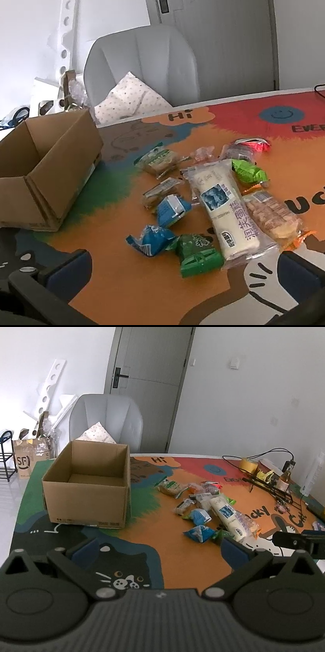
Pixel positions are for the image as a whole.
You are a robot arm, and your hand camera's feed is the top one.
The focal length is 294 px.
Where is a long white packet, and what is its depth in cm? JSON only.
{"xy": [223, 209], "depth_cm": 31.6}
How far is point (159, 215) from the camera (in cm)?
35.7
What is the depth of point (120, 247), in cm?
34.8
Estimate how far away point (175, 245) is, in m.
0.306
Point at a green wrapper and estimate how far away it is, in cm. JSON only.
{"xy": [198, 255], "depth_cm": 28.4}
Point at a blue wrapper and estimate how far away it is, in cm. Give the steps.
Pixel: (151, 239)
Edges: (144, 227), (159, 253)
Span in pixels = sqrt((159 - 144)^2 + (253 - 227)^2) = 30 px
True span ≈ 3.2 cm
Depth = focal length * true span / span in pixels = 294 * 3.2 / 30 = 31.4 cm
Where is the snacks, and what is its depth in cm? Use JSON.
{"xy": [206, 194], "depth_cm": 33.7}
